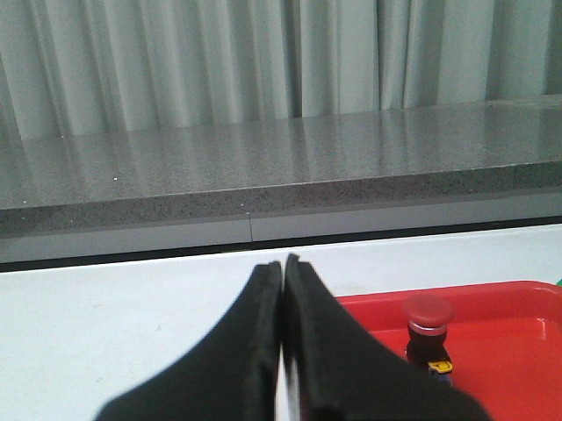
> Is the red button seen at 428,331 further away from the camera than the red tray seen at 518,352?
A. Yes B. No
B
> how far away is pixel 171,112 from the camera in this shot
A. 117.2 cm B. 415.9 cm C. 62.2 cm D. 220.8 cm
A
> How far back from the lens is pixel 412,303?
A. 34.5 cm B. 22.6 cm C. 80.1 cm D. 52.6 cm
A
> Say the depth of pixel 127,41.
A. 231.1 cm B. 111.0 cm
B
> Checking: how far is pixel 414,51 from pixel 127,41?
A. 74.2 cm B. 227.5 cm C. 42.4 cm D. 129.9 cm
A
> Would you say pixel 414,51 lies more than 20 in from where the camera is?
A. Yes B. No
A
